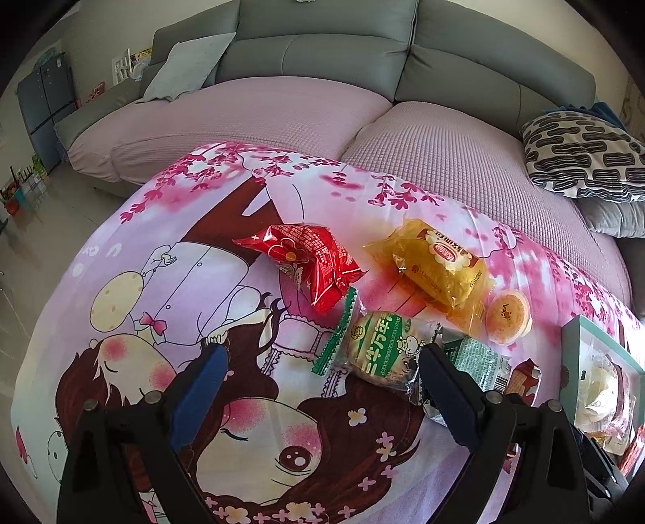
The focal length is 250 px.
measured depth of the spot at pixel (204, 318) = 0.165 meters.
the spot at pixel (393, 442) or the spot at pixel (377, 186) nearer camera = The spot at pixel (393, 442).
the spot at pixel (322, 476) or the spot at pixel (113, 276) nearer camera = The spot at pixel (322, 476).
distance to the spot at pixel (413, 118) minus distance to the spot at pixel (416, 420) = 0.314 meters.
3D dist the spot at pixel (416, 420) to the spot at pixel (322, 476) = 0.072 meters.
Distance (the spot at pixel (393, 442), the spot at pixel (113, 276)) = 0.274 meters.
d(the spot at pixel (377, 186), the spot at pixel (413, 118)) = 0.347 meters.
